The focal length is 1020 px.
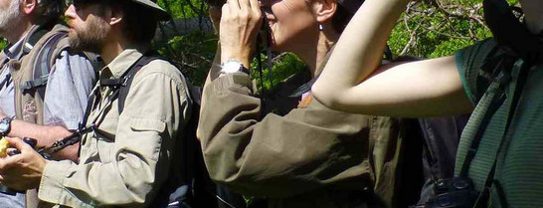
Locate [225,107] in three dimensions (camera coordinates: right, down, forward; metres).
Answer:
(-0.12, 0.01, 2.66)

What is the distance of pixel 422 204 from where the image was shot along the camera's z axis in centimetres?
194

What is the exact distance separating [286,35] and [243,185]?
0.50 metres

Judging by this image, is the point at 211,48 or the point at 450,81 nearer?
the point at 450,81

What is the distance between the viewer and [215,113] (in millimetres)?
2673

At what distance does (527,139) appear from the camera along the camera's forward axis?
1800 millimetres

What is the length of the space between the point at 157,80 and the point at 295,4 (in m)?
0.61

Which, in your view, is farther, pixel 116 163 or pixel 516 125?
pixel 116 163

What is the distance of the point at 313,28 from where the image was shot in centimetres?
291

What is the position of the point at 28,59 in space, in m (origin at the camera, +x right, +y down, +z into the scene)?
(-0.98, -0.18, 4.07)

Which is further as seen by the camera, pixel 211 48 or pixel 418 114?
pixel 211 48

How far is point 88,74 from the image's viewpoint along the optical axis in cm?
383

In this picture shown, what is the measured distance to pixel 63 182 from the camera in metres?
3.21

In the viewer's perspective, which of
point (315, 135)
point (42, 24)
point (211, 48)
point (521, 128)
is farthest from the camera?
point (211, 48)

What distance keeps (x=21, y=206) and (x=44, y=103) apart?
0.40m

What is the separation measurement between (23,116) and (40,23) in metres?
0.75

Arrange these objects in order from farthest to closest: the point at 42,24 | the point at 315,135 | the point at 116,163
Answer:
the point at 42,24 → the point at 116,163 → the point at 315,135

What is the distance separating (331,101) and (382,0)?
246 millimetres

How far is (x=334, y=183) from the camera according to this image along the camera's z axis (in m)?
2.62

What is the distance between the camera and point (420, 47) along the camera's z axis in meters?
8.40

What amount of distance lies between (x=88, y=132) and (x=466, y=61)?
1.72 metres

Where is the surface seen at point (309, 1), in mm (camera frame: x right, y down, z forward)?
(105, -286, 2887)

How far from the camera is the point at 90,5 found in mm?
3573
